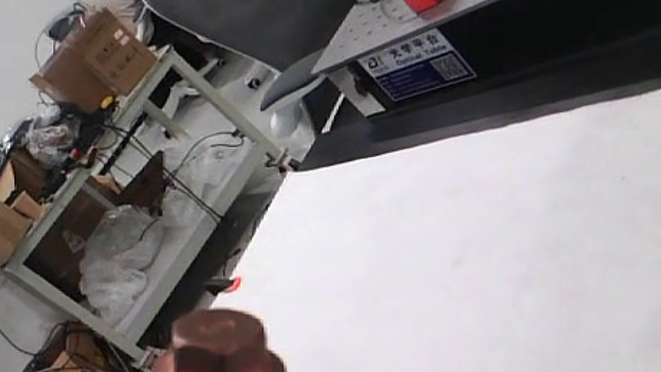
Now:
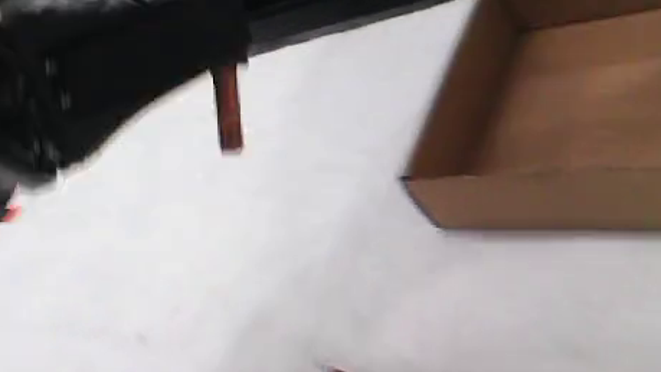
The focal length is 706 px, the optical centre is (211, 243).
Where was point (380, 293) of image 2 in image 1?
out of view
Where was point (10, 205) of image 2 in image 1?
[232, 276]
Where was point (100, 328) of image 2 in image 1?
out of view
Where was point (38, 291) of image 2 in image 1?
hidden
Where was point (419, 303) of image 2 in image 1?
out of view
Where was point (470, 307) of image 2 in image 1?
out of view
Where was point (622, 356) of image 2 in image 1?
out of view
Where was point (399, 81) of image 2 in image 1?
out of view
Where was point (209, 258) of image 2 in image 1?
[462, 358]
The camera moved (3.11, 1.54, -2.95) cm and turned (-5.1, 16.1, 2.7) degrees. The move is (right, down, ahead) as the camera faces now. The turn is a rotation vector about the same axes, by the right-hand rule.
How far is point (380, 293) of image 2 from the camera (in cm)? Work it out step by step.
Match in image 1: out of view, so can't triangulate
Depth ≈ 39.8 cm
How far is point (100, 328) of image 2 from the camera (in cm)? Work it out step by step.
Match in image 1: out of view, so can't triangulate
Depth ≈ 55.3 cm
